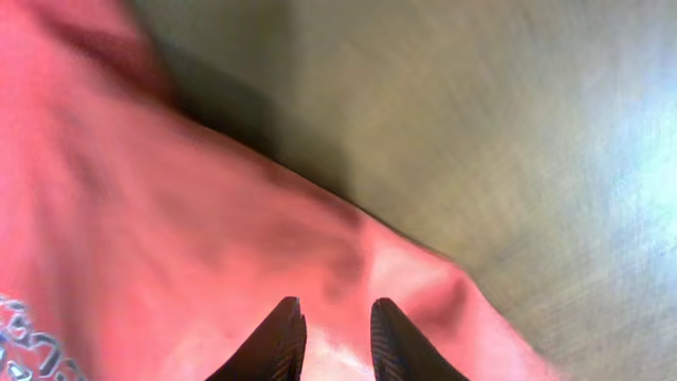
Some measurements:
**Which way must you shift to be aligned with the red cloth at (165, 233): left or right? Return JSON.**
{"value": "left"}

**How far away along the pointing direction is the red cloth from the gripper fingertips? Report lengths in mm. Return JSON.**
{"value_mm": 95}

